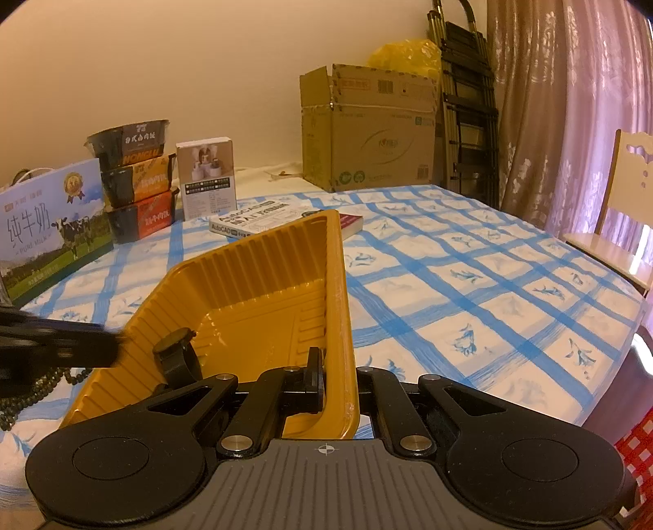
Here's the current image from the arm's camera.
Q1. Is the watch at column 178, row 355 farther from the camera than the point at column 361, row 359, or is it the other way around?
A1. point at column 361, row 359

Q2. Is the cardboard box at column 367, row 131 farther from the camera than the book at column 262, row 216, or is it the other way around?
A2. cardboard box

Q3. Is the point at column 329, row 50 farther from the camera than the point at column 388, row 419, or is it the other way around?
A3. point at column 329, row 50

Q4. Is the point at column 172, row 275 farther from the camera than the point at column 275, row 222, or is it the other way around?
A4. point at column 275, row 222

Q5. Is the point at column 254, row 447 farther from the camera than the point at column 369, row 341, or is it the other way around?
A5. point at column 369, row 341

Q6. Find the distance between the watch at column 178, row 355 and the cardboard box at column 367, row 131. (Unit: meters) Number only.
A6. 0.844

